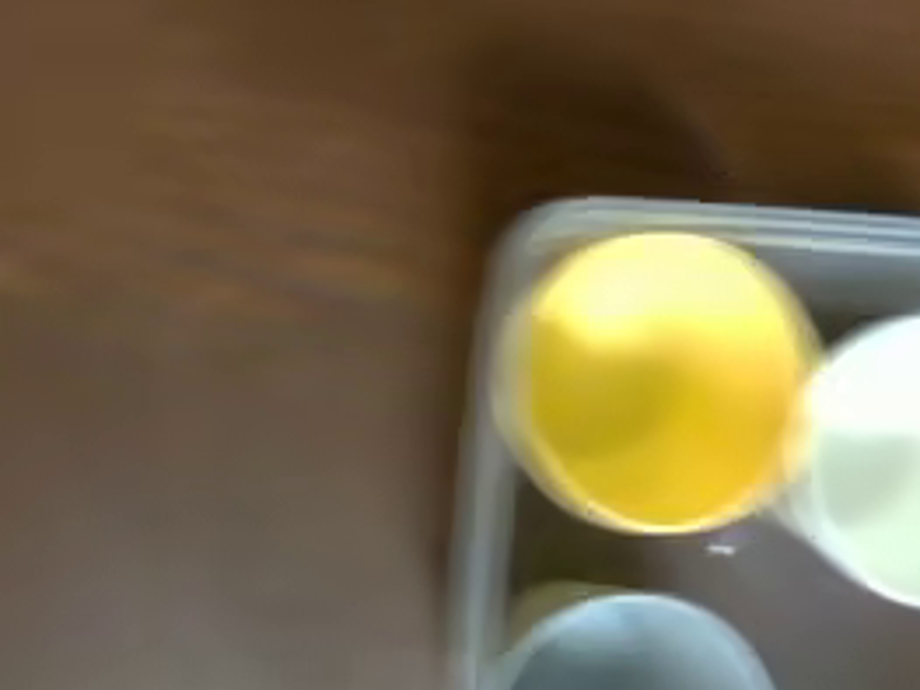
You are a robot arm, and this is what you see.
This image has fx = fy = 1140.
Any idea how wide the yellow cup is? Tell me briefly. Side to side, the width of the yellow cup is about 8.1 cm.
